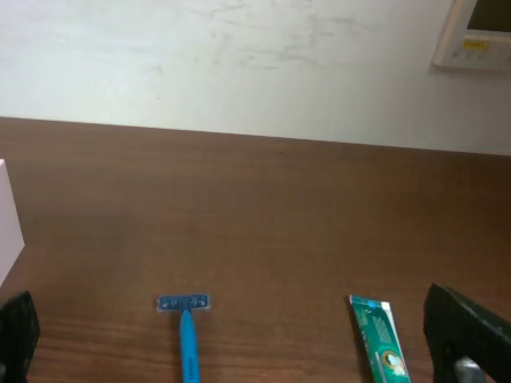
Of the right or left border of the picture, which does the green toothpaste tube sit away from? Left.
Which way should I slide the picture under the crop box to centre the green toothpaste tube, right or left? Left.
